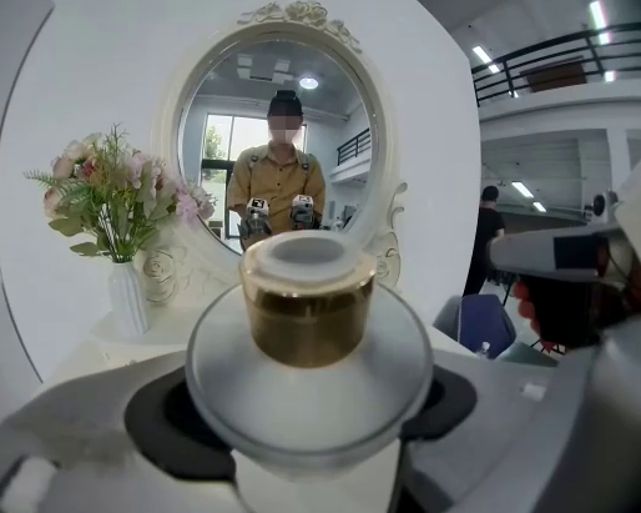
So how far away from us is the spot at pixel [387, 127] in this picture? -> about 15.2 inches
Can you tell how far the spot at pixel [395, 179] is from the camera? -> about 16.8 inches
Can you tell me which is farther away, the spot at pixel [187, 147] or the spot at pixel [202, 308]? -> the spot at pixel [202, 308]
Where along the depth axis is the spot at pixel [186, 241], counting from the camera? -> about 11.8 inches
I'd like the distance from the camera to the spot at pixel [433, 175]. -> about 20.2 inches
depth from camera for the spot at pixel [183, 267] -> about 12.5 inches
